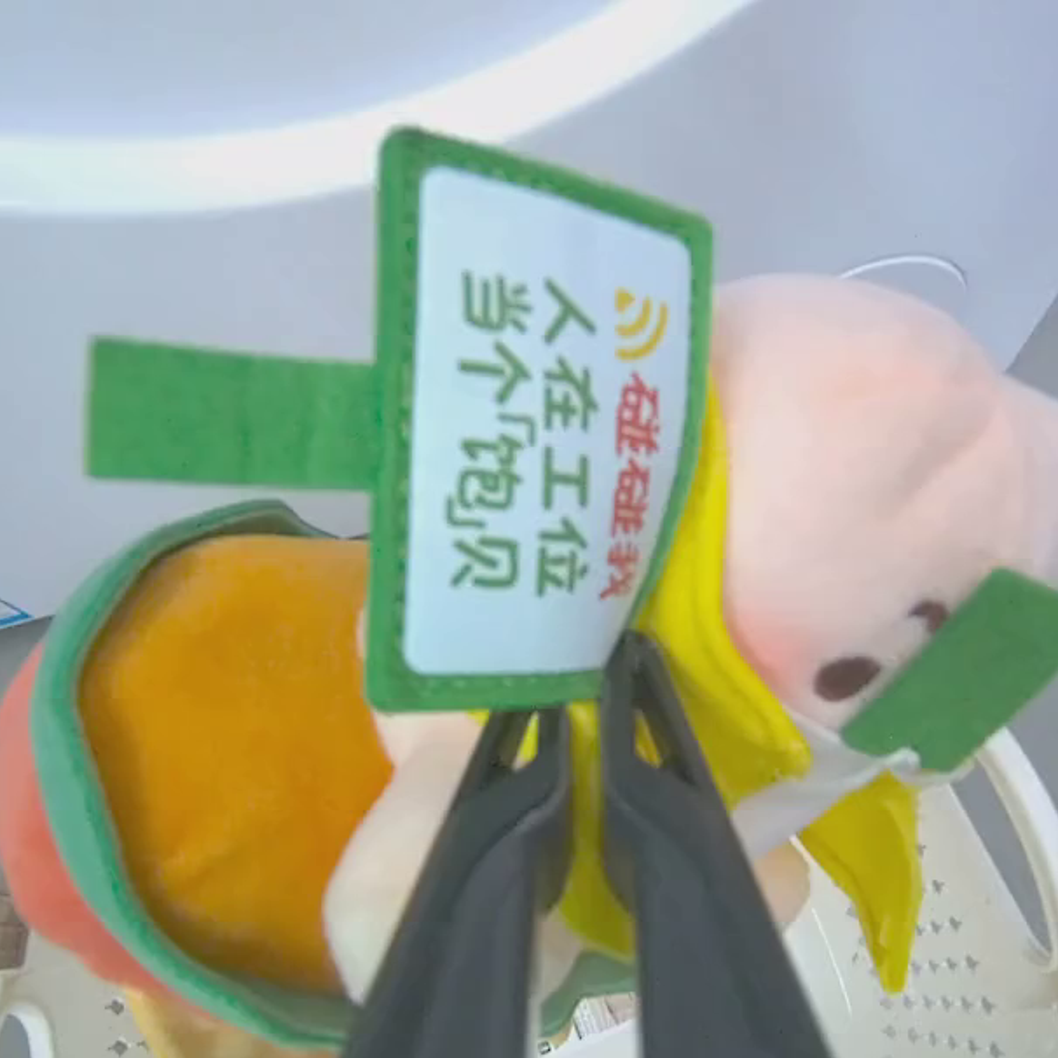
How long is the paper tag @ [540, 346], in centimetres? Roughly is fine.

5 cm

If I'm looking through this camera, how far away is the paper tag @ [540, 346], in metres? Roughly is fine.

0.08 m

